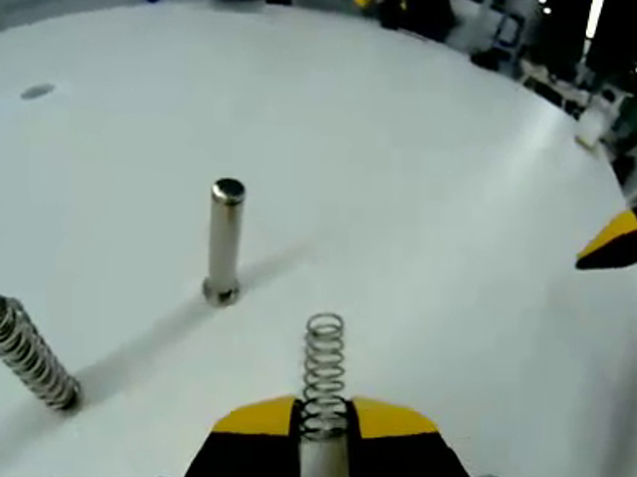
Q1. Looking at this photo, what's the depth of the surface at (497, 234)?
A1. 24.5 centimeters

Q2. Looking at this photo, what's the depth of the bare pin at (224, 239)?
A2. 12.3 centimeters

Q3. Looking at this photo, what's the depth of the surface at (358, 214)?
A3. 21.8 centimeters

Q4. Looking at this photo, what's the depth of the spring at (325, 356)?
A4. 14.0 centimeters

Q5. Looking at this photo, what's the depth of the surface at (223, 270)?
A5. 13.5 centimeters

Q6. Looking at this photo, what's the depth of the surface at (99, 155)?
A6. 19.8 centimeters

